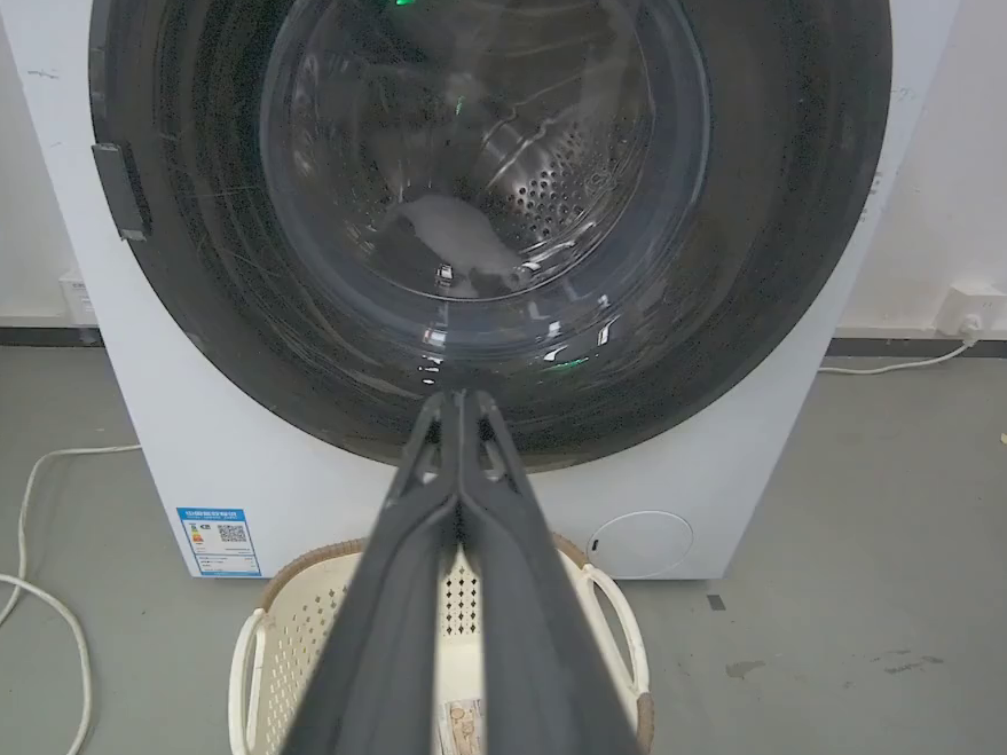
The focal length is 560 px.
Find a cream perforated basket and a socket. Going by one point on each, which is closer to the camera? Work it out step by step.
Cream perforated basket: pixel (284, 631), depth ~ 49.8 cm
Socket: pixel (972, 299), depth ~ 103.5 cm
Compare the depths: 49.8 < 103.5
Closer: cream perforated basket
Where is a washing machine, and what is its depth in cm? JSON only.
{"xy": [519, 185], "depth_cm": 44.2}
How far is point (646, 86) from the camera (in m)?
0.389
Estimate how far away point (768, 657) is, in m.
0.607
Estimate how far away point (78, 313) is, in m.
1.055
